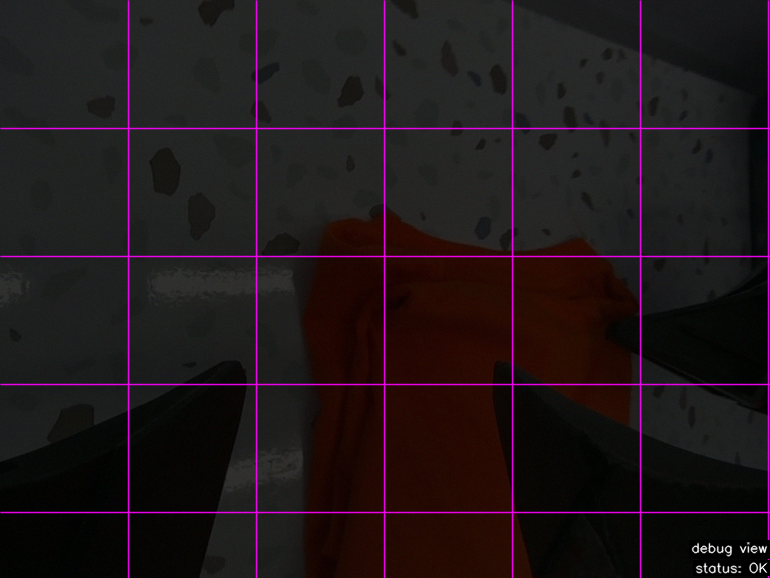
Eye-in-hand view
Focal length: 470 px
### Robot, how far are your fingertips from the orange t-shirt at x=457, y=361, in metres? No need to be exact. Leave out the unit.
0.11

